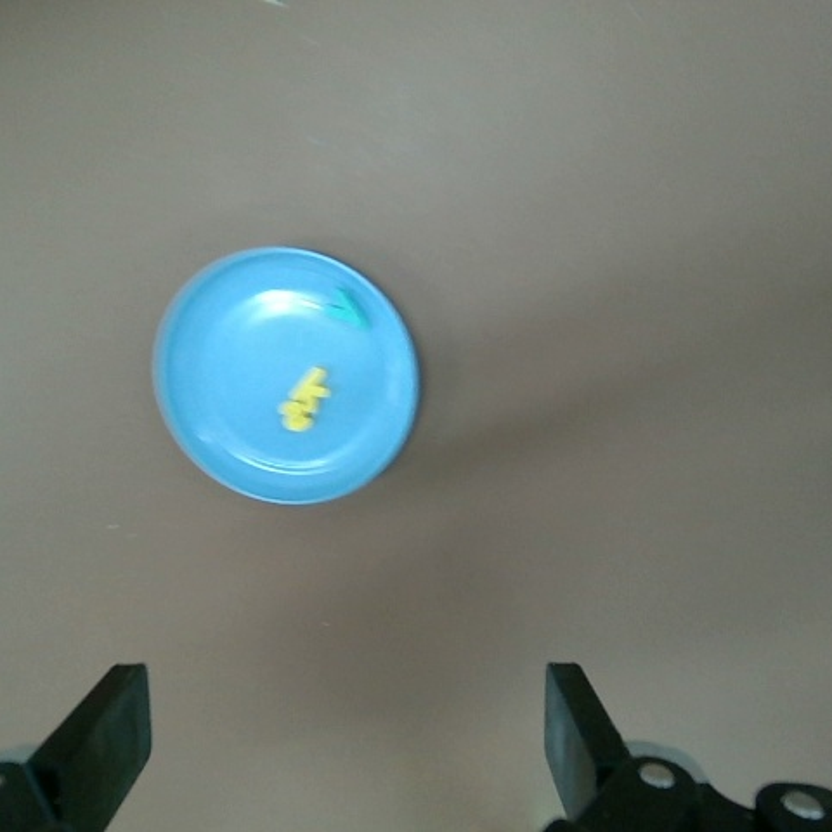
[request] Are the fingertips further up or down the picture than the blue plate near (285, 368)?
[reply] Down.
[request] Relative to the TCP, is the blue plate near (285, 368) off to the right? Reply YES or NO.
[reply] NO
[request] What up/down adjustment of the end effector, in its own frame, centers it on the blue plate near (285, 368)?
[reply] 7.3 centimeters up.
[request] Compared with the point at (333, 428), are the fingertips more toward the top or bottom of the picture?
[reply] Bottom.
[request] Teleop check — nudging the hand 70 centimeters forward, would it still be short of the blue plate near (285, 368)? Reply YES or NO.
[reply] NO
